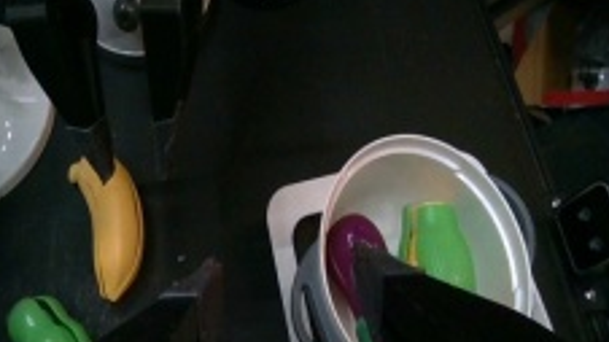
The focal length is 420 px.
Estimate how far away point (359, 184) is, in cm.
25.2
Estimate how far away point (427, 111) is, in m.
0.349
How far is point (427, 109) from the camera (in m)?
0.350
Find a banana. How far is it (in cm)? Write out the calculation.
Position in the image: (117, 206)
Edges: (92, 231), (141, 218)
Apparent span = sqrt((141 - 92)^2 + (231 - 218)^2) = 51 px
Physical span ≈ 3.1 cm
Depth = focal length * physical span / apparent span = 420 * 3.1 / 51 = 25.5 cm
